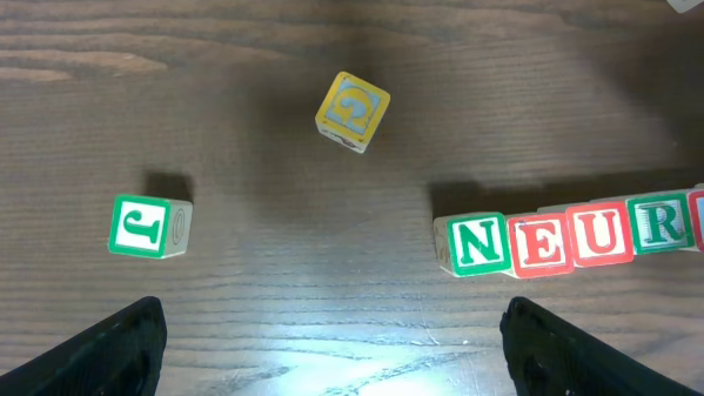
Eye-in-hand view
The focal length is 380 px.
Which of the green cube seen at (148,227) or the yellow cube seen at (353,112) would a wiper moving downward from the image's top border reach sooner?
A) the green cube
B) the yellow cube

B

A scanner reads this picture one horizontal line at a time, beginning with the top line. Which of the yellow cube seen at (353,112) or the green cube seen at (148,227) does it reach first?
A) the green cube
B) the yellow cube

B

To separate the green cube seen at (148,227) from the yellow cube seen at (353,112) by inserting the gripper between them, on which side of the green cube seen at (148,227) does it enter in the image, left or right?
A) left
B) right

B

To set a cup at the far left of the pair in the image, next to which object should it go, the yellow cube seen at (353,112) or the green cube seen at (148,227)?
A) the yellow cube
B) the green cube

B

